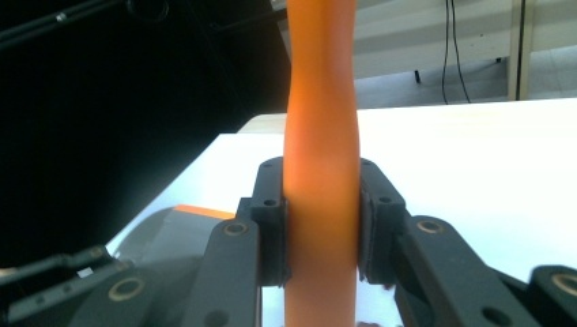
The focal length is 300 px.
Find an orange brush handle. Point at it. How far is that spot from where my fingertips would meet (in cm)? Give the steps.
Where the fingertips would meet: pixel (311, 180), depth: about 11.2 cm
Orange brush handle: pixel (321, 141), depth: about 8.0 cm
Ahead = object depth - fingertip depth = 8.0 - 11.2 = -3.2 cm
Right of the fingertips: about 0.0 cm
Down from the fingertips: about -1.2 cm
Straight-line distance = sqrt(ahead^2 + right^2 + down^2) = sqrt((-3.2)^2 + 0.0^2 + (-1.2)^2) = 3.4 cm
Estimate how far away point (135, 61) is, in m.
1.255
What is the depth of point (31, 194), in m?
1.001
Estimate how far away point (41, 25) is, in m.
1.012
